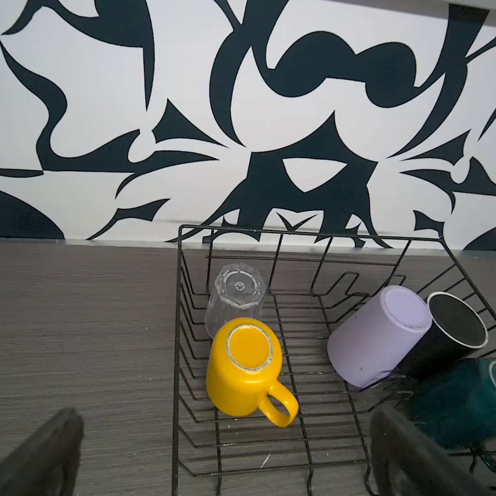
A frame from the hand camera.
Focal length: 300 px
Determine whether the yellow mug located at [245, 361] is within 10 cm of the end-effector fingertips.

no

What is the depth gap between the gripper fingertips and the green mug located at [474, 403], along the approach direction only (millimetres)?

Estimated 161 mm.

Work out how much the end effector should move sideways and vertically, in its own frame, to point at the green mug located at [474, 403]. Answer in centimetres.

Aligning the claw with the green mug located at [474, 403] in the gripper's frame takes 27.9 cm to the right and 19.4 cm down.

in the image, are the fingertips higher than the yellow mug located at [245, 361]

No.

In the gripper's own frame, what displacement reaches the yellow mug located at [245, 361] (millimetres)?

Move the gripper 27 mm to the right, 141 mm down and 168 mm forward.

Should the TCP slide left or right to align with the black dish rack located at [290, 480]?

Right for the black dish rack located at [290, 480].

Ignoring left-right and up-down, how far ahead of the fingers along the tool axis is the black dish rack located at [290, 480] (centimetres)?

Around 14.1 cm forward.

